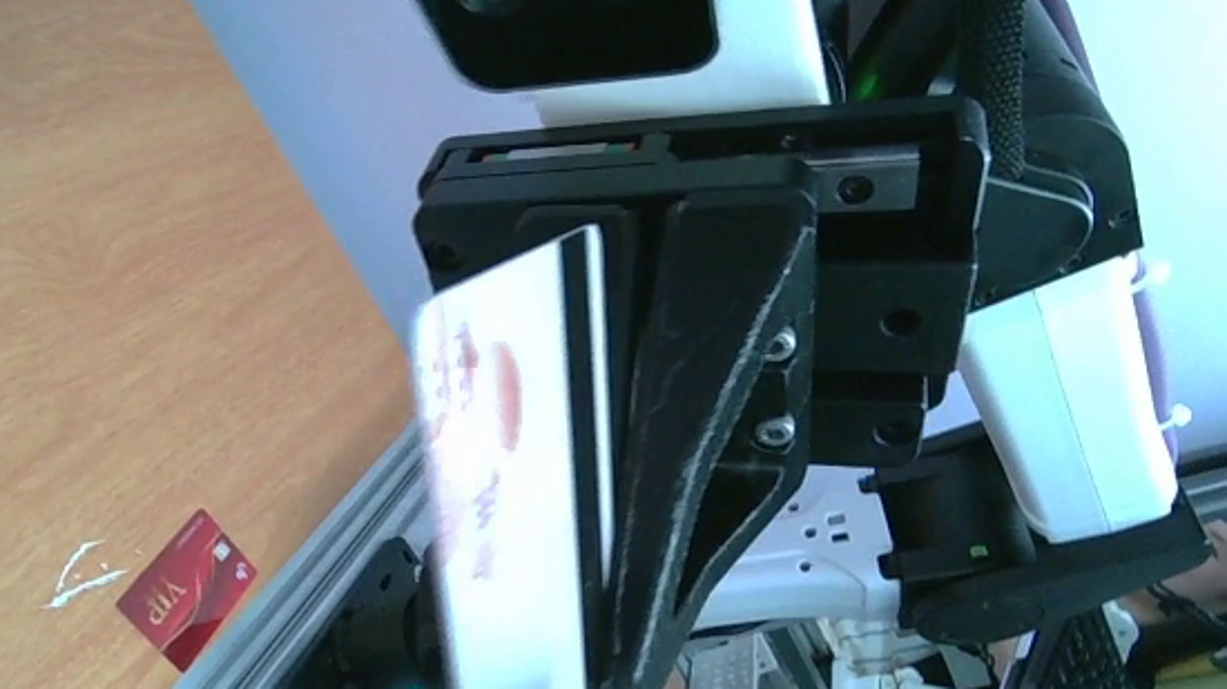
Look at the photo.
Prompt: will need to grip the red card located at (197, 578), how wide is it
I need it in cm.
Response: 5.1 cm

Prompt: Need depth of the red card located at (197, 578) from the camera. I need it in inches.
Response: 19.6 in

